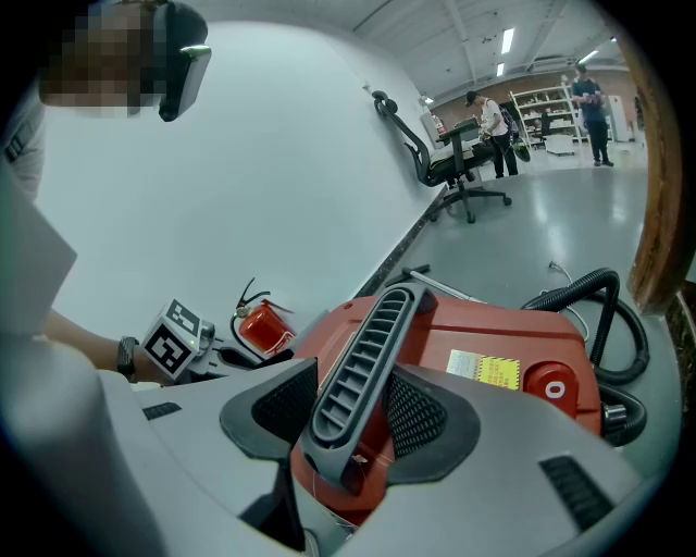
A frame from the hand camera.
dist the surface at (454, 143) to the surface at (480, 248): 68 cm
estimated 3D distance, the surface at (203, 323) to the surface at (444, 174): 143 cm
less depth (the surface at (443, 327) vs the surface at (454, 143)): The surface at (443, 327)
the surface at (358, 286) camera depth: 87 cm
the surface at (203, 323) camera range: 20 cm
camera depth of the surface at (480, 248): 75 cm
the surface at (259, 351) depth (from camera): 49 cm
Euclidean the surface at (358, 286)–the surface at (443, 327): 75 cm
